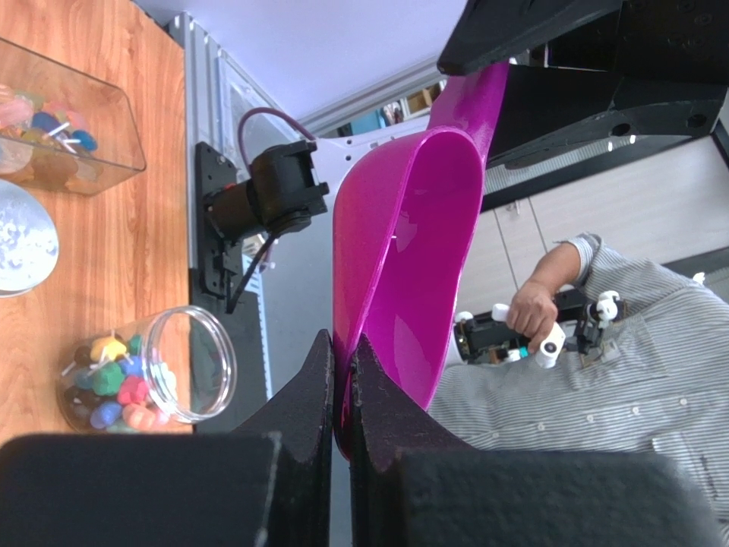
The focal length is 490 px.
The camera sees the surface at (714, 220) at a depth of 353.1 centimetres.
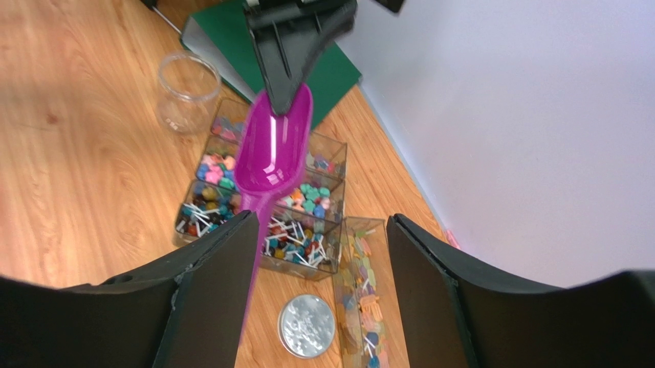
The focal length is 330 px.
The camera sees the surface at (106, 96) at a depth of 50.2 centimetres.
